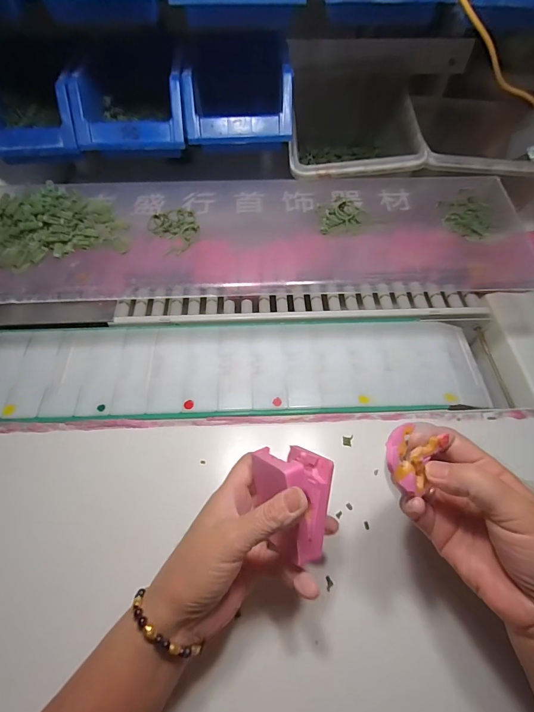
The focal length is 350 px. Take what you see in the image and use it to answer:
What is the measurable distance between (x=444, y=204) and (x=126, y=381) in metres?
0.42

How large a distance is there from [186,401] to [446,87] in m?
0.59

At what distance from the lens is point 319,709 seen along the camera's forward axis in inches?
10.43

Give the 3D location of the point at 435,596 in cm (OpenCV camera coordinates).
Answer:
(14.4, 20.5, 30.1)

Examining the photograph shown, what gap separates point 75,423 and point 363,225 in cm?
38.3

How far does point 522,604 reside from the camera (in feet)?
0.68

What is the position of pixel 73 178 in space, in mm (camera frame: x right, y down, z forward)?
(-343, -314, 622)

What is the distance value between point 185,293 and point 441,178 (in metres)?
0.36

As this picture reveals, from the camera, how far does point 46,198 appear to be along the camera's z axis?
0.39 meters

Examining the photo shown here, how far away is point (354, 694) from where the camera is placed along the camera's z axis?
27.1 centimetres

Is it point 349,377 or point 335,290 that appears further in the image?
point 349,377

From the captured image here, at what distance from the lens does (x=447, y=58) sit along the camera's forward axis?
49.2 cm

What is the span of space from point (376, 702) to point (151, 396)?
0.33 metres

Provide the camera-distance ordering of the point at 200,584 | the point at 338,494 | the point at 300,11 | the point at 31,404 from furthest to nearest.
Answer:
1. the point at 300,11
2. the point at 31,404
3. the point at 338,494
4. the point at 200,584

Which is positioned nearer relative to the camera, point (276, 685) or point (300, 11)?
point (276, 685)

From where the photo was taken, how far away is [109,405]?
0.38 meters

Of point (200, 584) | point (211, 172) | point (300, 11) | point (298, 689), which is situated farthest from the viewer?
point (211, 172)

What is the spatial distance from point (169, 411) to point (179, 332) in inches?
4.11

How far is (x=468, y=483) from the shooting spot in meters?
0.21

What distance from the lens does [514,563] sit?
0.674 ft

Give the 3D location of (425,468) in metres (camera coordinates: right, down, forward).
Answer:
(0.106, 0.075, 0.236)

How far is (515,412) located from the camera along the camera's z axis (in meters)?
0.39
